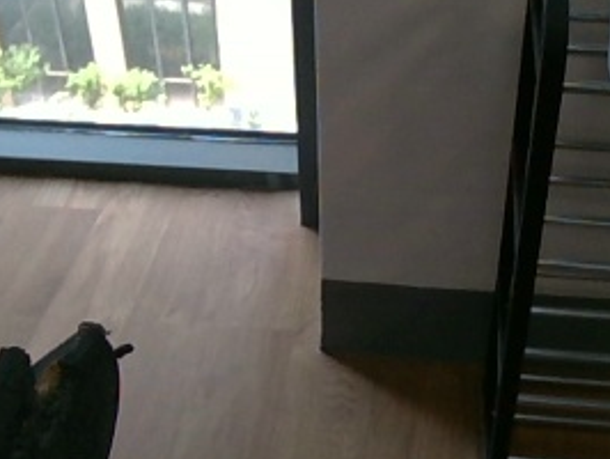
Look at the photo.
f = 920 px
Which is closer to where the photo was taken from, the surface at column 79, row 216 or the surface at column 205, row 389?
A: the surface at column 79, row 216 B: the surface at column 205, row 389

B

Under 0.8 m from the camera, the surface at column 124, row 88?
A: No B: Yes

A

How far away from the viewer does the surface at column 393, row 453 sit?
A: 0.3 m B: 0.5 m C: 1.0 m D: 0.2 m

C

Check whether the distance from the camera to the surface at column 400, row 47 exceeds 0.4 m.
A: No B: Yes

B

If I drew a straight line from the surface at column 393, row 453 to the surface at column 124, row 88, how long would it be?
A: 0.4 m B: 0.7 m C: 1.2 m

B

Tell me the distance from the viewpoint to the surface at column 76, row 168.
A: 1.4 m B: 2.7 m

A

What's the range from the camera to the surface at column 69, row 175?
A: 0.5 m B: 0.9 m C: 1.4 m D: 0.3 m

C

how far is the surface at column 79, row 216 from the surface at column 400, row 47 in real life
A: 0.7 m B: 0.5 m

A

